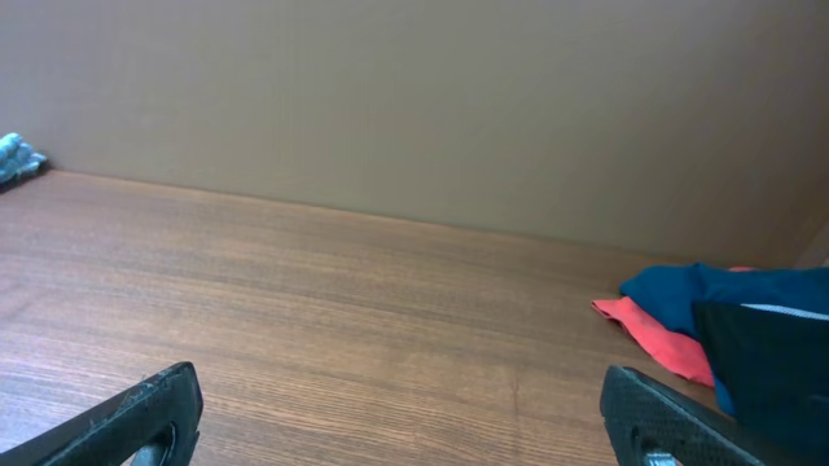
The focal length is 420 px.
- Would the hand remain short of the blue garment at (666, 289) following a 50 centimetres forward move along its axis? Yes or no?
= no
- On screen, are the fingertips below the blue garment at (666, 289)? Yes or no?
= yes
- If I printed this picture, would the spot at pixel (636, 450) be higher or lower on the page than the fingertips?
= lower
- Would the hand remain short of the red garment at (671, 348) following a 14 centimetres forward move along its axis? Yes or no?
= yes
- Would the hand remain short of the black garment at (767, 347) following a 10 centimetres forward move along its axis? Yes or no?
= yes
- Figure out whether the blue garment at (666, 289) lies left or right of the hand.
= right
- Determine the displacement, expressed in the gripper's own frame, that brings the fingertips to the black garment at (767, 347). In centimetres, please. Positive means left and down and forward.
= [-29.6, 16.1, 20.6]
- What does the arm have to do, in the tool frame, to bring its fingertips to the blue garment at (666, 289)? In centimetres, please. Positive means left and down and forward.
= [-27.0, 17.0, 31.0]
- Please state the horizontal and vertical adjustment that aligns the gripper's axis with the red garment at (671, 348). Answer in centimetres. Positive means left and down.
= [-24.9, 19.8]
